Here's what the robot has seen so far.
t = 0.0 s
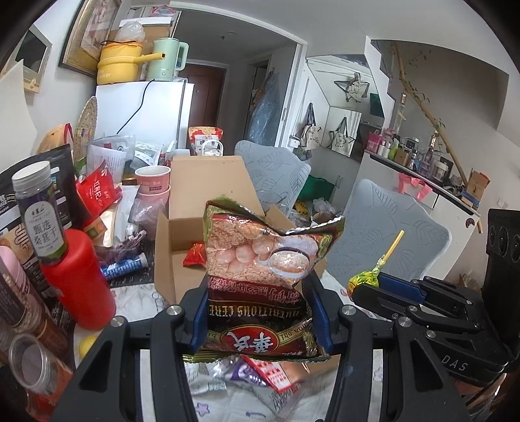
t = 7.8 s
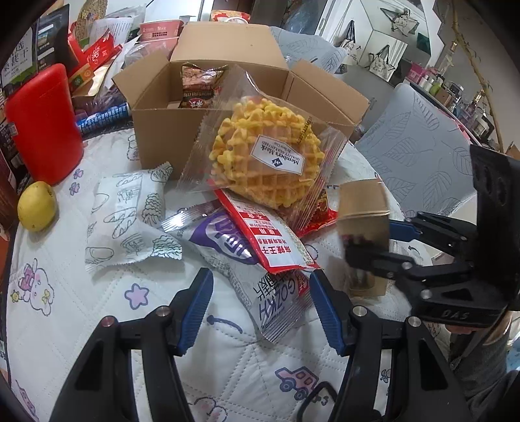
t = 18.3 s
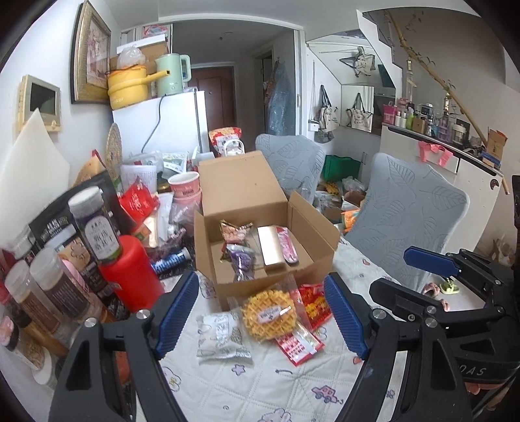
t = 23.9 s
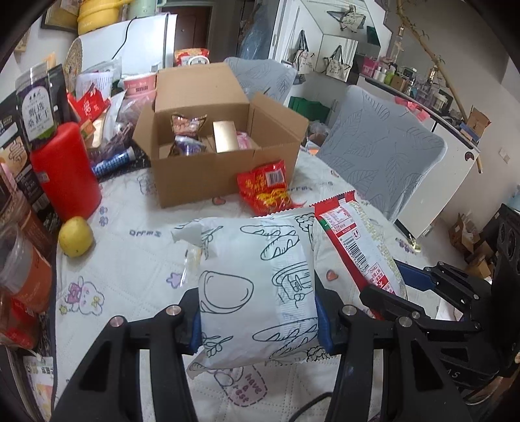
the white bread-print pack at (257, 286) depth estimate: 0.08 m.
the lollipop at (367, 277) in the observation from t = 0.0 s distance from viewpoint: 0.13 m.
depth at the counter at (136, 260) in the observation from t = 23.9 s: 0.22 m.
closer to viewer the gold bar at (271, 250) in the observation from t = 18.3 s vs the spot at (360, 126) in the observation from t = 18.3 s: The gold bar at (271, 250) in the observation from t = 18.3 s.
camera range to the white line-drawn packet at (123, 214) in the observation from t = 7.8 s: 0.12 m.
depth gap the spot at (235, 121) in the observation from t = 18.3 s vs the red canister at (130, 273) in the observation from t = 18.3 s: 3.34 m.
